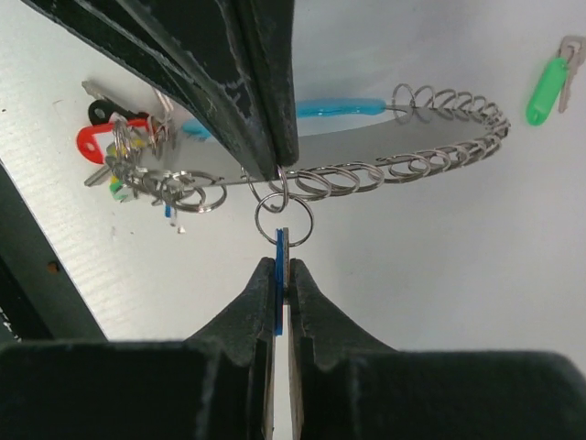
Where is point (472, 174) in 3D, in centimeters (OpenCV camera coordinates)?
(13.1, -3.3, 28.8)

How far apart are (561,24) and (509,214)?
0.453 ft

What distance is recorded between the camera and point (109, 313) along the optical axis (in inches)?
9.48

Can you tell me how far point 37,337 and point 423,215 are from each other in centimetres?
26.7

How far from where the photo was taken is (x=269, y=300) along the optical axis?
10.4cm

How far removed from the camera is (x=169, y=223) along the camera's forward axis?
0.779 feet

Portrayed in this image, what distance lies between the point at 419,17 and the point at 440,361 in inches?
10.47

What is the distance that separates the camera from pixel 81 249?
0.227m

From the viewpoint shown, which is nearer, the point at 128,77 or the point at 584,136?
the point at 128,77

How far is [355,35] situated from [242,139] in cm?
17.9

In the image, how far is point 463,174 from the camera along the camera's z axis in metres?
0.286

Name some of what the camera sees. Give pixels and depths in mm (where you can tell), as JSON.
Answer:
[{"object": "red plastic tag", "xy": [99, 142], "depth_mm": 214}, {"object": "small silver split ring", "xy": [284, 220]}, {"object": "blue-headed key", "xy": [280, 246]}, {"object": "large thin silver keyring", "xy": [408, 165]}]

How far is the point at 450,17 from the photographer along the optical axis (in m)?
0.254

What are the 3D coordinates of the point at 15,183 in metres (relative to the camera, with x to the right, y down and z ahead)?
(-0.151, -0.020, 0.209)

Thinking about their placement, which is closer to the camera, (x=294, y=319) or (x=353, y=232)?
(x=294, y=319)

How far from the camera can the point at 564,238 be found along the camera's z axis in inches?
12.94

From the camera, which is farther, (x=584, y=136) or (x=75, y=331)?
(x=584, y=136)

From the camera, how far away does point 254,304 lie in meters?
0.098
